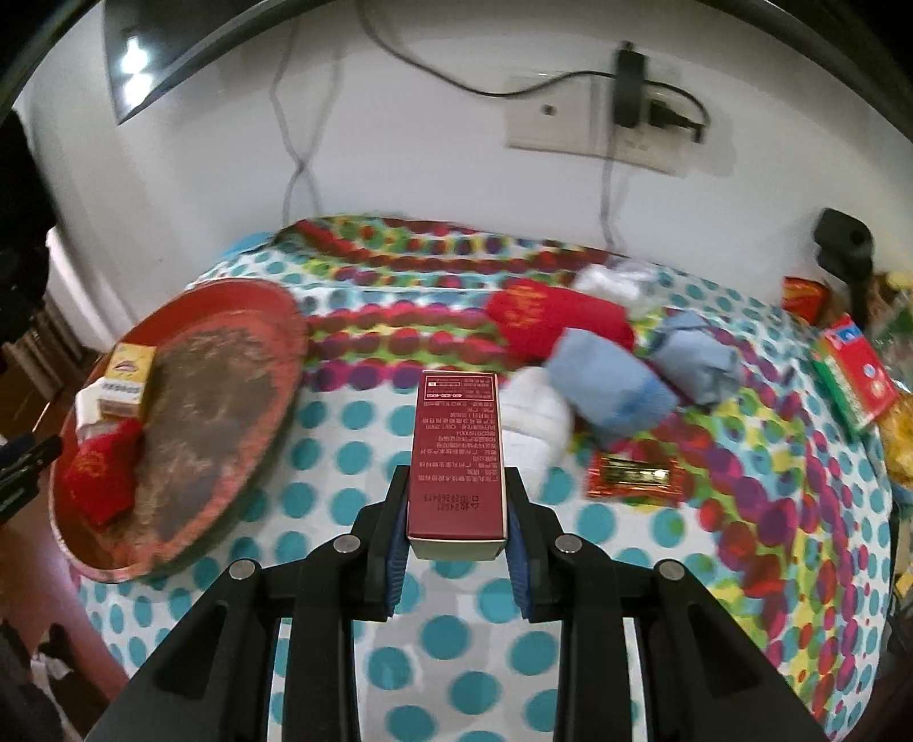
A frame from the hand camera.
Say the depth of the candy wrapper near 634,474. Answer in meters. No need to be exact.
Roughly 0.17m
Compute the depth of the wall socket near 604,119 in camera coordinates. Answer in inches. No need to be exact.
Roughly 9in
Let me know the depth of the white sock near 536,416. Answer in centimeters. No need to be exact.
Roughly 19cm
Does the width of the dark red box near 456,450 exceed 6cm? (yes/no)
No
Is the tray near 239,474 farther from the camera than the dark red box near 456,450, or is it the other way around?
The tray
